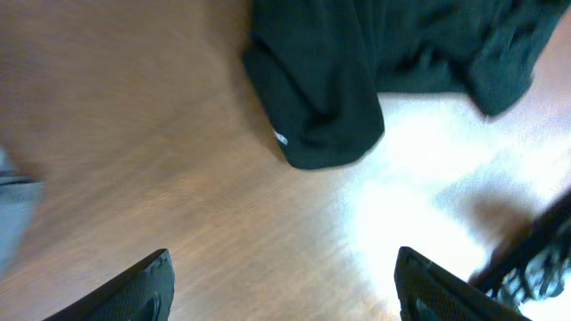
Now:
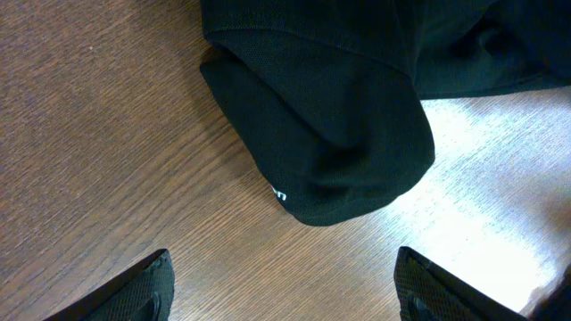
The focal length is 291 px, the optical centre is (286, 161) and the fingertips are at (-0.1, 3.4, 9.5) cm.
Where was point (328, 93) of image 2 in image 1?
[318, 76]
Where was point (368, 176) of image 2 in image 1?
[339, 138]
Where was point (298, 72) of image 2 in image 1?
[302, 61]
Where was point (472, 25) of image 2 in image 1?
[412, 52]
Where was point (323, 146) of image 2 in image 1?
[312, 112]
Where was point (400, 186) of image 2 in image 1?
[361, 149]
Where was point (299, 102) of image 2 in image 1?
[301, 80]
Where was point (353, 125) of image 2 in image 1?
[332, 99]
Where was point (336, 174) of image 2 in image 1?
[318, 132]
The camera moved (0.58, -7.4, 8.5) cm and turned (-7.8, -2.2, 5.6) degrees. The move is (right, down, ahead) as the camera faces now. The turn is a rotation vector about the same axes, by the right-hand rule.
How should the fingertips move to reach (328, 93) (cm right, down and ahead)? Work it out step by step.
In image 1: (318, 76)
Lens distortion: small
With the camera's turn undone = (318, 76) rotated by (7.8, 2.2, -5.6) degrees = (320, 27)
Disparity in y = 27 − 93 = -66 px
Pixels from centre = 27 − 161 = -134 px
Depth = (focal length × move down − pixels from centre × move ahead) ÷ disparity = (291 × (-7.4) − (-134) × 8.5) ÷ (-66) = (-2153.4 − (-1139)) ÷ (-66) = -1014.4 ÷ (-66) = 15.4 cm
Right of the camera = (x − centre x) × depth ÷ focal length = (328 − 286) × 15.4 ÷ 291 = 2.2 cm
Down from the camera = (y − centre y) × depth ÷ focal length = (93 − 161) × 15.4 ÷ 291 = -3.6 cm
Offset = (right, down, depth) − fingertips = (2.2, -3.6, 15.4) − (-0.1, 3.4, 9.5) = (2.3, -7.0, 5.9) cm
Between the fingers? no
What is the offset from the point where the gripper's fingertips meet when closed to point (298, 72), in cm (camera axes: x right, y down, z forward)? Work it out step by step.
In image 1: (302, 61)
Lens distortion: small
With the camera's turn undone = (302, 61) rotated by (7.8, 2.2, -5.6) degrees = (302, 12)
Disparity in y = 12 − 72 = -60 px
Pixels from centre = 12 − 161 = -149 px
Depth = (focal length × move down − pixels from centre × move ahead) ÷ disparity = (291 × (-7.4) − (-149) × 8.5) ÷ (-60) = (-2153.4 − (-1266.5)) ÷ (-60) = -886.9 ÷ (-60) = 14.8 cm
Right of the camera = (x − centre x) × depth ÷ focal length = (298 − 286) × 14.8 ÷ 291 = 0.6 cm
Down from the camera = (y − centre y) × depth ÷ focal length = (72 − 161) × 14.8 ÷ 291 = -4.5 cm
Offset = (right, down, depth) − fingertips = (0.6, -4.5, 14.8) − (-0.1, 3.4, 9.5) = (0.7, -7.9, 5.3) cm
Between the fingers? no
